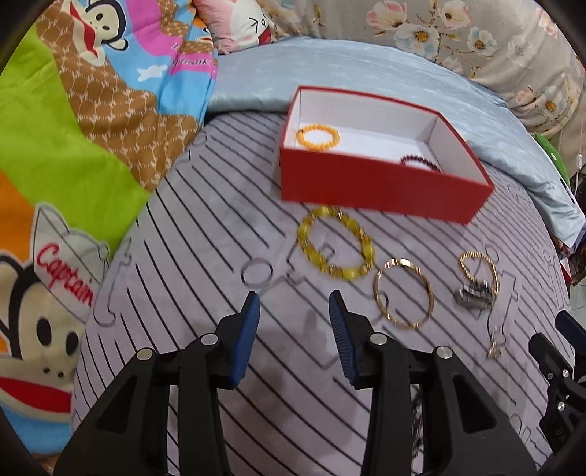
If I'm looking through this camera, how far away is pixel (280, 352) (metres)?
Roughly 0.146 metres from the viewpoint.
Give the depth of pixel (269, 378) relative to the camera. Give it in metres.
Maybe 0.135 metres.
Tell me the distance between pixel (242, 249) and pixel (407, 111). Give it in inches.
Best guess: 12.3 inches.
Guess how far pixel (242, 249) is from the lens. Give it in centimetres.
Depth: 19.3 centimetres.
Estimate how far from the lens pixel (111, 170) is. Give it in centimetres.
Somewhere near 20.4 centimetres.
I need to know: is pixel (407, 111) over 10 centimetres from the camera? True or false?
True.
